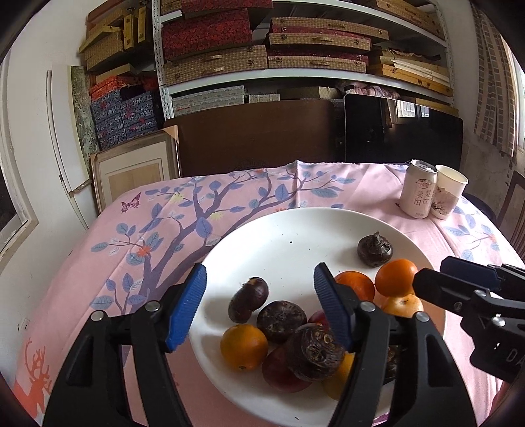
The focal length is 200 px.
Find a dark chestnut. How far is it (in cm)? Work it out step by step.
Pixel: (248, 299)
Endpoints: (237, 290), (257, 309)
Apparent size = √((257 - 237)² + (309 - 290)²) = 28 px
Actual size ≈ 2.3 cm
Distance from the camera = focal length · actual size / apparent size = 200 · 2.3 / 28 = 16.4 cm
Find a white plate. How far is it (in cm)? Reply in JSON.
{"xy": [279, 243], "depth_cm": 26.0}
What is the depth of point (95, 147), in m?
0.990
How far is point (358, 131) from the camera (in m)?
0.854
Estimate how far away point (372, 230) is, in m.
0.236
